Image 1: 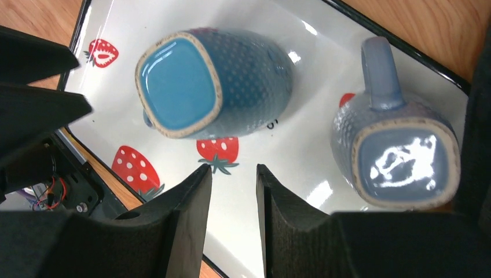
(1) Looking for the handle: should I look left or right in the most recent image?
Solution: Right.
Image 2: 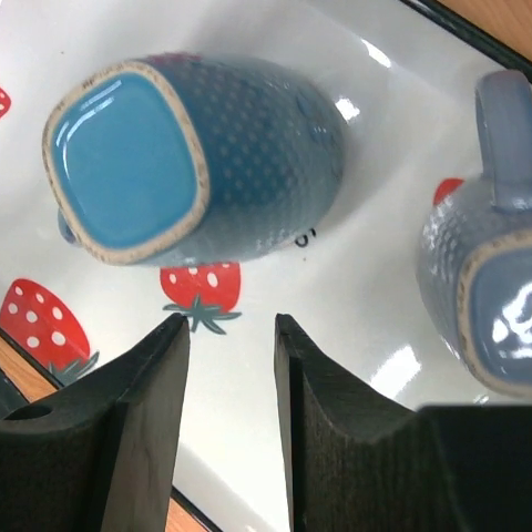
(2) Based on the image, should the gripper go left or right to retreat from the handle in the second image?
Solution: Left.
